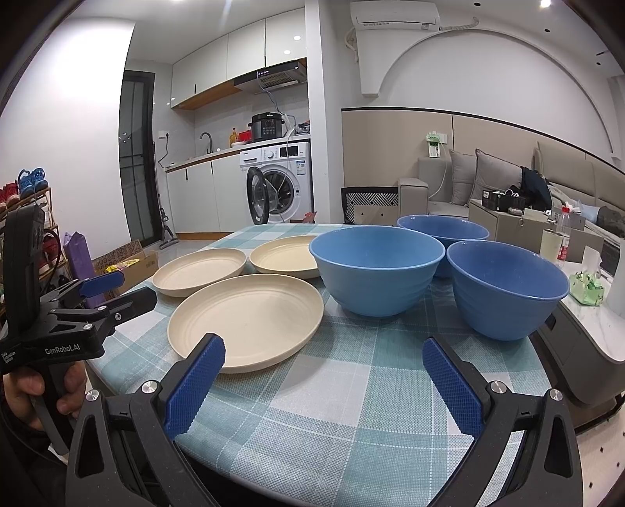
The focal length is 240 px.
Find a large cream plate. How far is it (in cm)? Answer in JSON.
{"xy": [287, 256], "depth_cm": 51.1}
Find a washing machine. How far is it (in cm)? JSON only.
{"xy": [278, 180], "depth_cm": 178.2}
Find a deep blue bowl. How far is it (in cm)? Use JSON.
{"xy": [378, 270], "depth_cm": 21.7}
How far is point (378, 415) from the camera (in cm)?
16.7
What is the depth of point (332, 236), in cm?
34.7
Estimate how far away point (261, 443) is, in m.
0.14
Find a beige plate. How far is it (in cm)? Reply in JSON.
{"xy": [265, 317], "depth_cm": 30.0}
